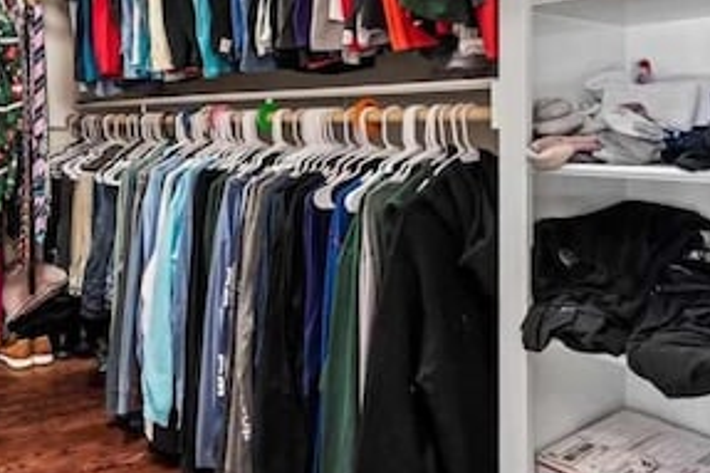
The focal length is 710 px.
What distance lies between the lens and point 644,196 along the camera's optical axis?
1558mm

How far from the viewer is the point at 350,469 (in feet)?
4.90

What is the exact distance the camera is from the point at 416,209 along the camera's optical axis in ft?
4.71

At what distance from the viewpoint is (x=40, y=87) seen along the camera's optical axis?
2631 millimetres

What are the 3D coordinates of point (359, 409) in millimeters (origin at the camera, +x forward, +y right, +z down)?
(1486, -6, 329)

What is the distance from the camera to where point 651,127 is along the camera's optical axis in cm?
130

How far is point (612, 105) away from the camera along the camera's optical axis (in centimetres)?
138

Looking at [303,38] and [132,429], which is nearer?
[303,38]

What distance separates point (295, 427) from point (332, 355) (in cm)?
22

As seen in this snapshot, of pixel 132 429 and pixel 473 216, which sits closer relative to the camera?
pixel 473 216

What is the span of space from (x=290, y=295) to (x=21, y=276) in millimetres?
1746

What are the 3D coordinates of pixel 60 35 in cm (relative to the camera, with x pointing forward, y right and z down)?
(309, -139, -94)

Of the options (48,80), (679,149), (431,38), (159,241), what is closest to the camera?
(679,149)

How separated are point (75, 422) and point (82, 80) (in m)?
1.27

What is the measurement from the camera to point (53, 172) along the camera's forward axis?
2705mm

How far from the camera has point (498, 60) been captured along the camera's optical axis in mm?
1366

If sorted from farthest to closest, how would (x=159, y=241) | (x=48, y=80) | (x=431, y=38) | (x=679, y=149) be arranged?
(x=48, y=80) > (x=159, y=241) > (x=431, y=38) > (x=679, y=149)

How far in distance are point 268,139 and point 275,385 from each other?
2.39 feet

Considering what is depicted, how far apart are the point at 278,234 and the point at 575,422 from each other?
685mm

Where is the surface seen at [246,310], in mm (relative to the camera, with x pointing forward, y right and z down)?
(1691, -263, 170)

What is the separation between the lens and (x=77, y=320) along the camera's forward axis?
293cm

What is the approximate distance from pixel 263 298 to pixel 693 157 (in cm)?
89

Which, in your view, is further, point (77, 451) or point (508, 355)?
point (77, 451)
